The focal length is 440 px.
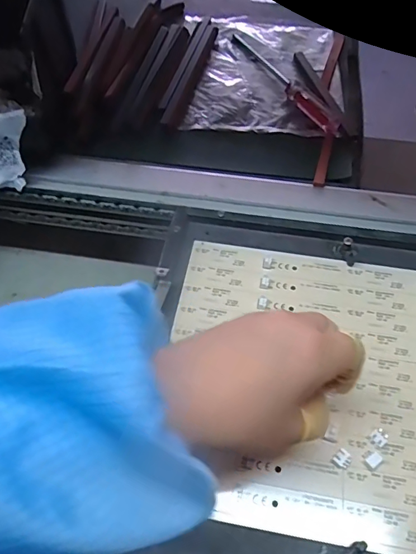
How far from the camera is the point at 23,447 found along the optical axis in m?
0.177

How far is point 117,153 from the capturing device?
445 millimetres

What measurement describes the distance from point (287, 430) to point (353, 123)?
14.04 inches

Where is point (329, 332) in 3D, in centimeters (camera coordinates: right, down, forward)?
(6.4, 2.9, 22.8)

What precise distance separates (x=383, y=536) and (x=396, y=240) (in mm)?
229

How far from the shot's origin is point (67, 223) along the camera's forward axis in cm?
45.4

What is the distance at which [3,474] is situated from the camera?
171mm

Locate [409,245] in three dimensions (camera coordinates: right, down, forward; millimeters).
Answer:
(174, -27, 376)

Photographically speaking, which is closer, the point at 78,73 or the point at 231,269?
the point at 231,269

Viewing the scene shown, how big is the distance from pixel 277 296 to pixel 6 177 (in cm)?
27.6

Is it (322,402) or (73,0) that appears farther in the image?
(73,0)

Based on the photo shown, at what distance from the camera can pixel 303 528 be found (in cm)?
26.4

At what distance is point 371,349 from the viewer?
32.7 cm

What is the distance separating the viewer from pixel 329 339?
22.4 cm

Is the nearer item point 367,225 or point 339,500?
point 339,500

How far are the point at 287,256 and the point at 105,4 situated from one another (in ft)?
1.590

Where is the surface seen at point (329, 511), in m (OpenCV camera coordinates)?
(0.075, 0.145, 0.269)

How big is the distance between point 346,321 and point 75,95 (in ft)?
1.160

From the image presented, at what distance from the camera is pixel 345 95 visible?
1.619ft

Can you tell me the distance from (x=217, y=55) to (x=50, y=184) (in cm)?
27.4

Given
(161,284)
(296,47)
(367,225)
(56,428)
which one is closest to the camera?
(56,428)

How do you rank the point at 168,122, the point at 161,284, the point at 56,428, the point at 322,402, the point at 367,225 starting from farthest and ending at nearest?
the point at 168,122 > the point at 367,225 > the point at 161,284 > the point at 322,402 > the point at 56,428

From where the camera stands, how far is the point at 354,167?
16.84 inches
